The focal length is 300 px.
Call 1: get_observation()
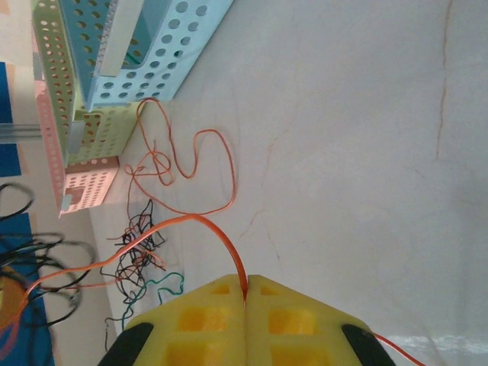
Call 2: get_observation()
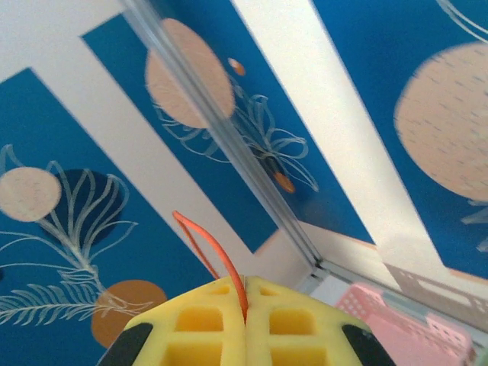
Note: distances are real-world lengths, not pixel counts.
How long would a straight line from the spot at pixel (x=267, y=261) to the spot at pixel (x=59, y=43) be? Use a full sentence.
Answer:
distance from the spot at pixel (x=267, y=261) to the spot at pixel (x=59, y=43) is roughly 66.3 centimeters
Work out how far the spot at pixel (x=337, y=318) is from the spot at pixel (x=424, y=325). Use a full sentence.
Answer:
Measured in 3D, the distance from the spot at pixel (x=337, y=318) to the spot at pixel (x=424, y=325) is 50.7 centimeters.
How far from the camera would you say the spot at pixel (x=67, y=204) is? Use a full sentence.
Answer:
Along the camera's viewing axis, the spot at pixel (x=67, y=204) is 58.9 centimeters out.
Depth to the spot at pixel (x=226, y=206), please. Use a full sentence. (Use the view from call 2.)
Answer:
The camera sees the spot at pixel (x=226, y=206) at a depth of 72.8 centimeters.
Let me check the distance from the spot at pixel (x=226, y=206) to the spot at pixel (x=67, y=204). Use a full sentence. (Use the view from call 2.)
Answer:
A straight line from the spot at pixel (x=226, y=206) to the spot at pixel (x=67, y=204) would be 33.7 centimeters long.
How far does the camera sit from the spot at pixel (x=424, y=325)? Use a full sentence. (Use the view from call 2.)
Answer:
The spot at pixel (x=424, y=325) has a depth from the camera of 45.8 centimeters.
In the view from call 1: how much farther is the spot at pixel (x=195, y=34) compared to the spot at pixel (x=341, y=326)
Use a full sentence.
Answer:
Seen from the camera, the spot at pixel (x=195, y=34) lies further off than the spot at pixel (x=341, y=326) by about 16.2 centimeters.
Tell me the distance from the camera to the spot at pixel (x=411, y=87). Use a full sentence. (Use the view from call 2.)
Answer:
The camera is separated from the spot at pixel (x=411, y=87) by 28.8 centimeters.
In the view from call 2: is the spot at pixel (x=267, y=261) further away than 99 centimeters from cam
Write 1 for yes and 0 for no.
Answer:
0
